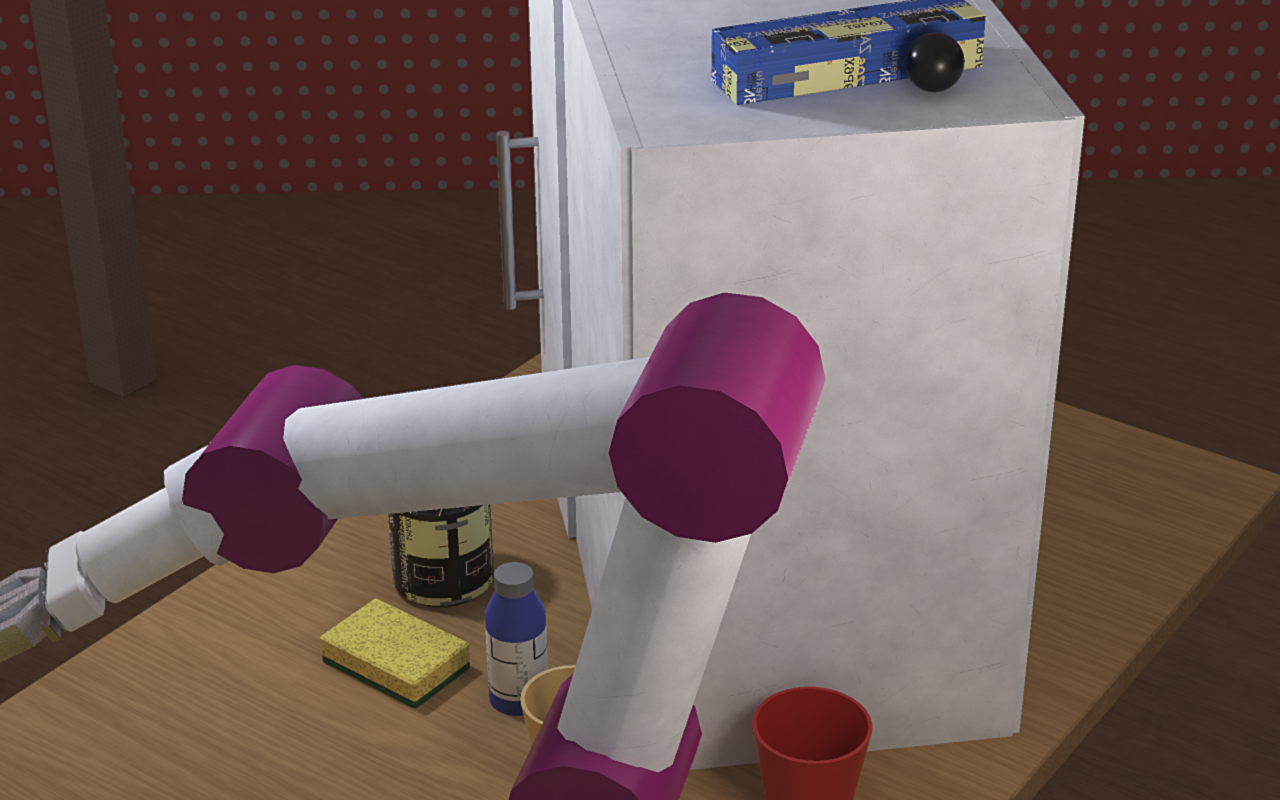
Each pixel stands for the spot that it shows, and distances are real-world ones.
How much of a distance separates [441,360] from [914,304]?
2574mm

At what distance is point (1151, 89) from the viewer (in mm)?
4547

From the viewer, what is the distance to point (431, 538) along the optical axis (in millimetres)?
1810

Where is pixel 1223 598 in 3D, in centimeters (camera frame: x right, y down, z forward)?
(89.6, 30.5, 335.9)

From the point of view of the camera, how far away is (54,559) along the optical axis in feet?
4.92

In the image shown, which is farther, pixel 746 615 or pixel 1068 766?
pixel 1068 766

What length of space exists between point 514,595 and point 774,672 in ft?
0.68

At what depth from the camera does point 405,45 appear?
445.7cm

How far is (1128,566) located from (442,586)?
1.945 feet

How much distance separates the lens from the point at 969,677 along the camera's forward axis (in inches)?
65.62

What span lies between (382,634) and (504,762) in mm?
168

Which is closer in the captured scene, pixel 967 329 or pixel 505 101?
pixel 967 329

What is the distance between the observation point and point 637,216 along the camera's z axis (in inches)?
56.09

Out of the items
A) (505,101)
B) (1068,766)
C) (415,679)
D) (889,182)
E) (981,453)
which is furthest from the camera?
(505,101)

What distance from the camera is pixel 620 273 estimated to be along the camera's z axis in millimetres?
1457

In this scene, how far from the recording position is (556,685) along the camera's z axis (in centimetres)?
164.9

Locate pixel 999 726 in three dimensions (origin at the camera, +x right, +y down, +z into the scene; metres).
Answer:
(0.279, 0.253, 1.697)
